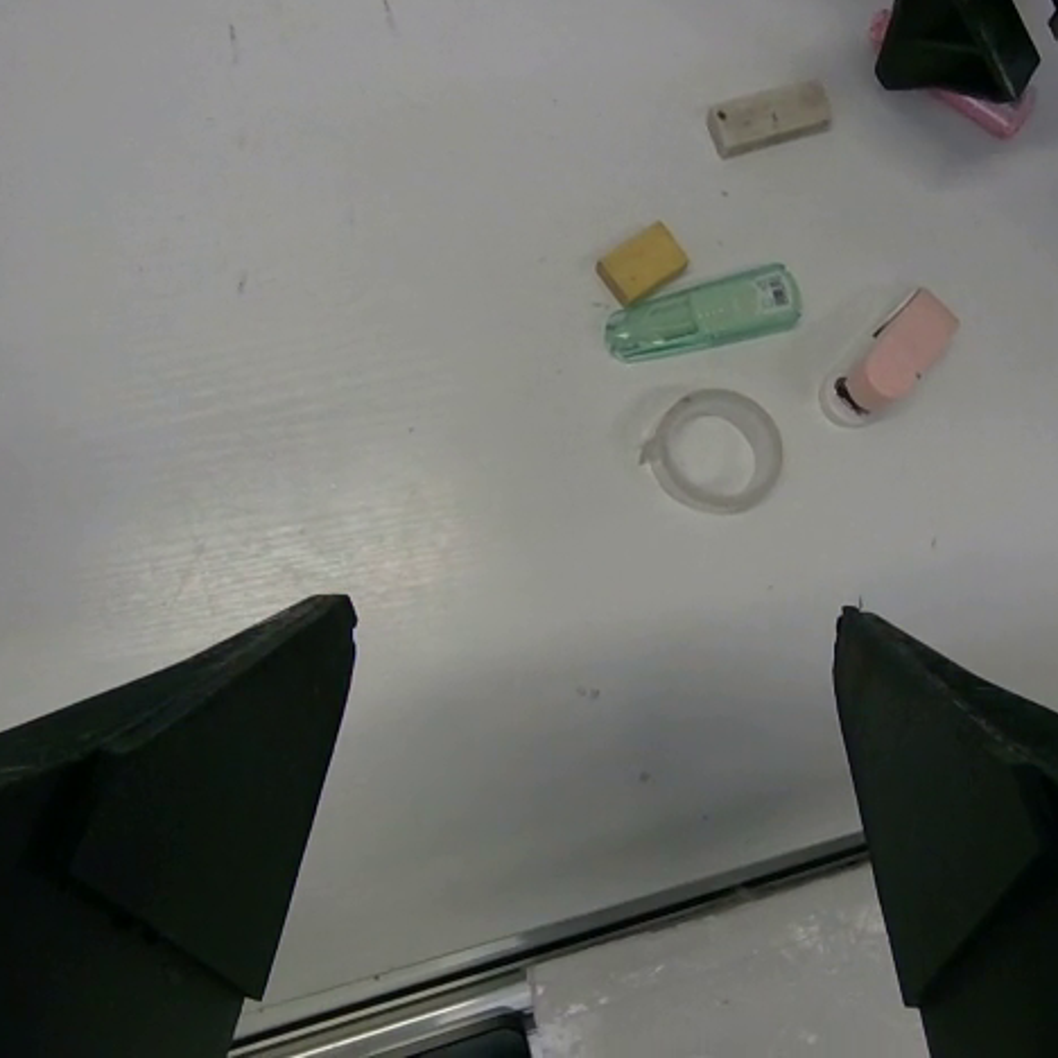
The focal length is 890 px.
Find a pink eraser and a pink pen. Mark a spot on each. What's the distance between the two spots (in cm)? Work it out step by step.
Pink eraser: pixel (918, 335), depth ≈ 36.1 cm
Pink pen: pixel (1009, 118), depth ≈ 40.9 cm
Gap in the image plane ≈ 12.6 cm
Depth gap = 40.9 - 36.1 = 4.8 cm
Total distance = √(gap in the image plane² + depth gap²) = √(12.6² + 4.8²) = 13.5 cm
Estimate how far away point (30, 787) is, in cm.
7.1
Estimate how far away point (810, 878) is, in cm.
36.0
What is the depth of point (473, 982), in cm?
33.7
